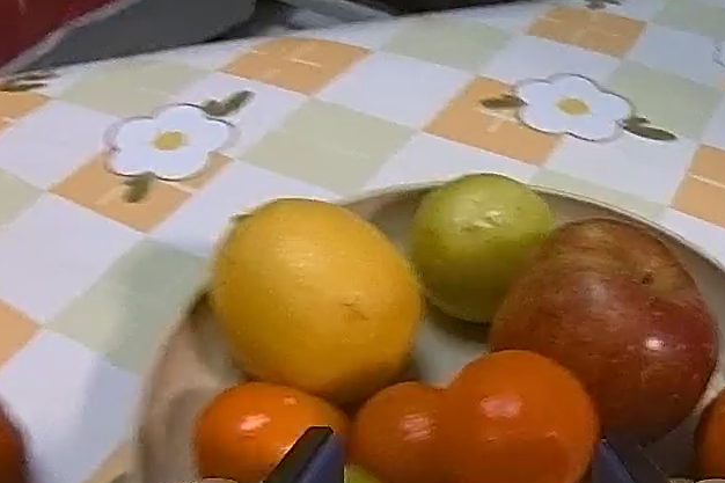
<question>Turned a quarter turn clockwise, would the lemon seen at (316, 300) sit above the red apple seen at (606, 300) in the picture?</question>
<answer>Yes.</answer>
<question>If a box is put right beside the red apple on its right-hand side in the picture, is it horizontally closer to the lemon than the red apple is?</question>
<answer>No.</answer>
